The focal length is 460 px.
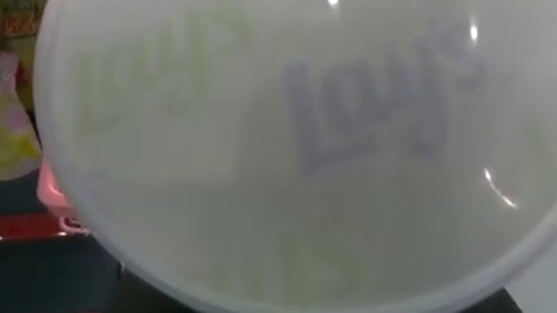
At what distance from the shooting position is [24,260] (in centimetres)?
96.3

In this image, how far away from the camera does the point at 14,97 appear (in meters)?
0.526

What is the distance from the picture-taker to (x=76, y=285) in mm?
960

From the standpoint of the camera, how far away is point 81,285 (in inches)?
37.85
